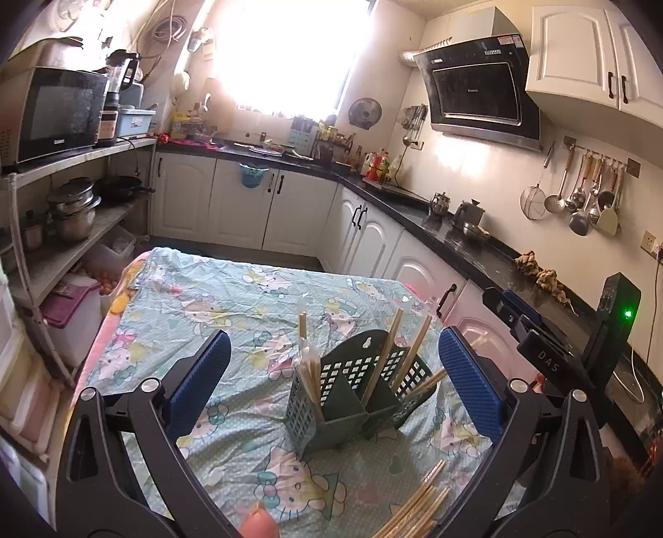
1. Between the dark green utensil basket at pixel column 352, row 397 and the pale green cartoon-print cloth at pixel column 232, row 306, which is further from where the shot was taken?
pale green cartoon-print cloth
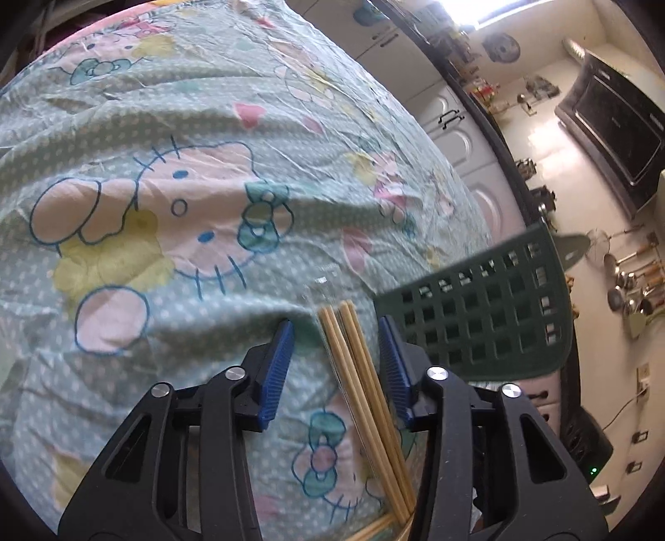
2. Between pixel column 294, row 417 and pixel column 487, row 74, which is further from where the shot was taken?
pixel column 487, row 74
